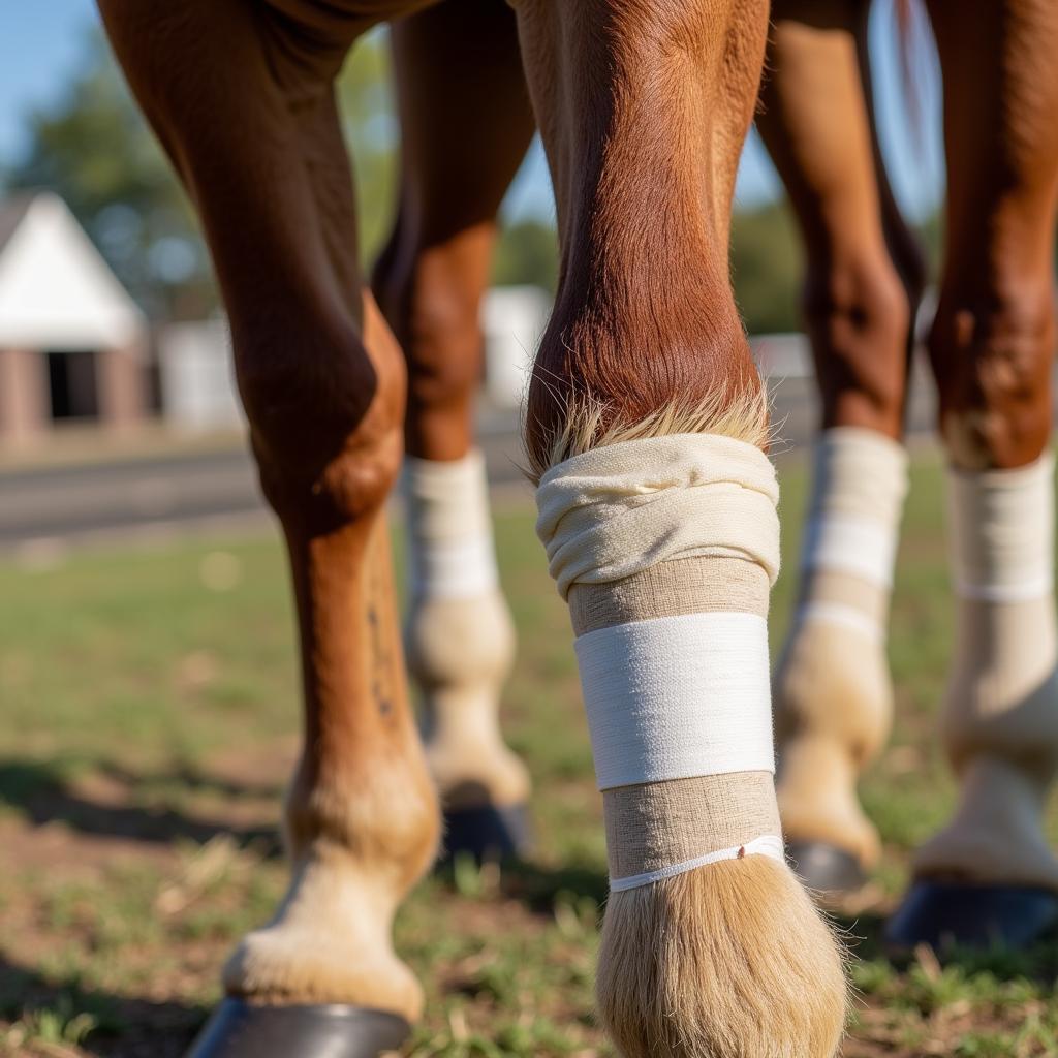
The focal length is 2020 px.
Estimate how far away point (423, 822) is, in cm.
143.7
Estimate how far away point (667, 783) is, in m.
1.028
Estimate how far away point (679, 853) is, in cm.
102.3
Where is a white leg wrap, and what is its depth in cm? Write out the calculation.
Pixel: (671, 644)
Opposite edges: (652, 440), (690, 869)
Span in pixels = sqrt((690 - 652)^2 + (869 - 440)^2) = 431 px
Actual span ≈ 22.0 cm
Distance from the camera = focal length * actual span / span in pixels = 2020 * 22.0 / 431 = 103.1 cm
